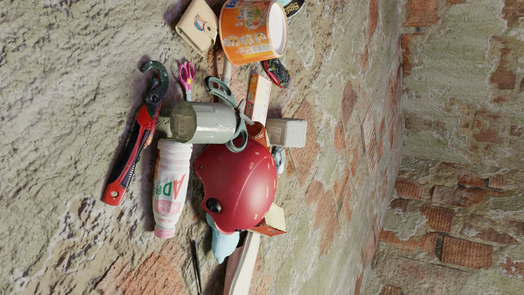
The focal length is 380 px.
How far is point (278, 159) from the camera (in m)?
1.18
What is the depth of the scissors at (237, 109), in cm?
82.8
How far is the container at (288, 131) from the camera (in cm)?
114.0
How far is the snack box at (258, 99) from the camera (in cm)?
103.8
